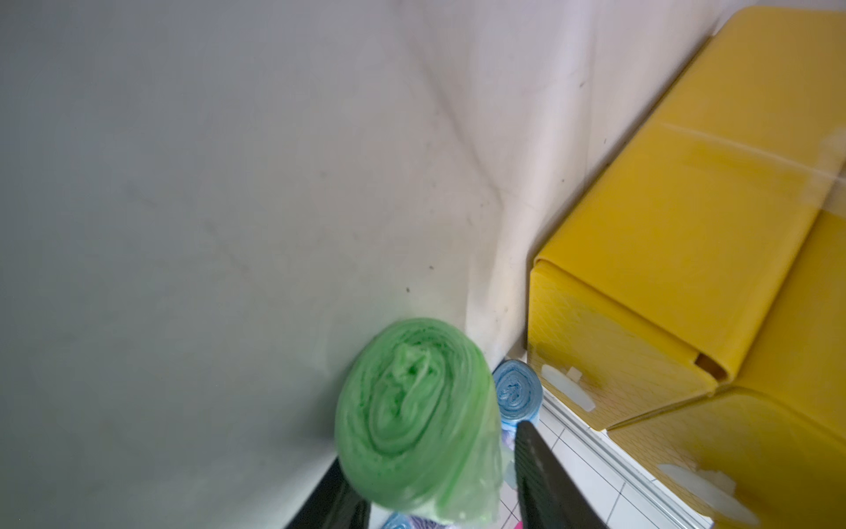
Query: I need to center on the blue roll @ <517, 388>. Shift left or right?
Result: right
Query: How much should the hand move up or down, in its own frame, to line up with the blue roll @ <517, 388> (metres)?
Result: 0.065 down
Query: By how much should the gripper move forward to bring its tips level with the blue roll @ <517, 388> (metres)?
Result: 0.075
